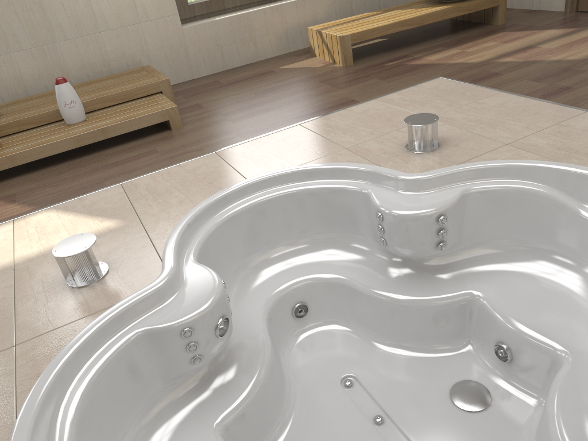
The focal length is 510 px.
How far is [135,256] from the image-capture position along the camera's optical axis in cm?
188

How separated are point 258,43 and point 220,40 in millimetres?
331

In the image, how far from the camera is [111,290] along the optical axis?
5.62ft

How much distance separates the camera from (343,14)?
455 cm

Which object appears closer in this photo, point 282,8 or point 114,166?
point 114,166

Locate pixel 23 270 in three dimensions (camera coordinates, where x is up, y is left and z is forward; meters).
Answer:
(-0.19, 1.02, 1.93)

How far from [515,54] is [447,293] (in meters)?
2.05

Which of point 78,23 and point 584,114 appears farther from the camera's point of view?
point 78,23

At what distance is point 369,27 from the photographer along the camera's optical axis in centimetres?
372

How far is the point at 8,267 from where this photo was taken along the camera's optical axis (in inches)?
77.4

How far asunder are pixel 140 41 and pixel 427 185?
2795mm

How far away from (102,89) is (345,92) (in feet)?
5.29

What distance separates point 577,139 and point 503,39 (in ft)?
6.06

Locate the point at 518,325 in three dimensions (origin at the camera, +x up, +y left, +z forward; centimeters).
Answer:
(-37, -80, 182)

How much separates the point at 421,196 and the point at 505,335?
0.60m

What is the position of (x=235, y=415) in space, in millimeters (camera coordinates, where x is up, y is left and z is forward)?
(-651, 195, 1699)

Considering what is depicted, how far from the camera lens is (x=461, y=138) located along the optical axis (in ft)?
7.60

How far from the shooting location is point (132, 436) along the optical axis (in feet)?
5.22

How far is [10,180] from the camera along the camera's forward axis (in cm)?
281

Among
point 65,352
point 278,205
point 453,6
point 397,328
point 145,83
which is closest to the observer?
point 65,352

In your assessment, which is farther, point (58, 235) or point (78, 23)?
point (78, 23)

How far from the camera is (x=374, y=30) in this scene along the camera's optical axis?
3.69 metres

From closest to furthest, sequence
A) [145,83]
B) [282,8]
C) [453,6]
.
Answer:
[145,83] → [453,6] → [282,8]
